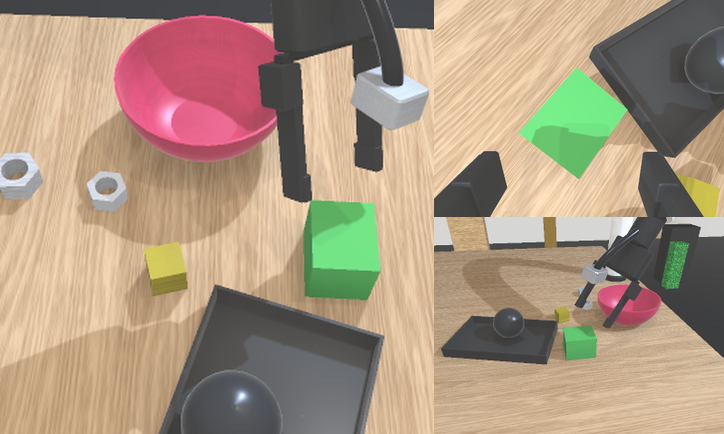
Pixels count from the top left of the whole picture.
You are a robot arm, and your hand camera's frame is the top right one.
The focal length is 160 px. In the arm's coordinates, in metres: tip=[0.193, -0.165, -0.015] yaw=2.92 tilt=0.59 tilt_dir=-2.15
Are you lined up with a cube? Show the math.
Cube: pixel (702, 195)
Where the gripper would land: (566, 161)
Offset right in the picture: about 0.134 m
Offset up in the picture: about -0.038 m
Picture right, in the arm's axes = (cos(yaw), sin(yaw)) = (cos(2.92), sin(2.92)) = (-0.976, 0.220)
Picture up, in the arm's axes = (-sin(yaw), cos(yaw)) = (-0.220, -0.976)
Move = offset right * picture right + offset up * picture up = 0.134 * (-0.976, 0.220) + (-0.038) * (-0.220, -0.976) = (-0.122, 0.067) m
Target = tip + move = (0.193, -0.165) + (-0.122, 0.067) = (0.071, -0.098) m
Distance to move = sqrt((-0.122)^2 + 0.067^2) = 0.139 m
Lined up (within 0.02 m)? 0.139 >= 0.02, so no
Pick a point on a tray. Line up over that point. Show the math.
Tray: pixel (661, 66)
Where the gripper would land: (566, 161)
Offset right in the picture: about 0.121 m
Offset up in the picture: about 0.106 m
Picture right, in the arm's axes = (cos(yaw), sin(yaw)) = (cos(2.92), sin(2.92)) = (-0.976, 0.220)
Picture up, in the arm's axes = (-sin(yaw), cos(yaw)) = (-0.220, -0.976)
Move = offset right * picture right + offset up * picture up = 0.121 * (-0.976, 0.220) + 0.106 * (-0.220, -0.976) = (-0.141, -0.077) m
Target = tip + move = (0.193, -0.165) + (-0.141, -0.077) = (0.052, -0.242) m
Distance to move = sqrt((-0.141)^2 + (-0.077)^2) = 0.161 m
Lined up to begin with (within 0.02 m)? 0.161 >= 0.02, so no
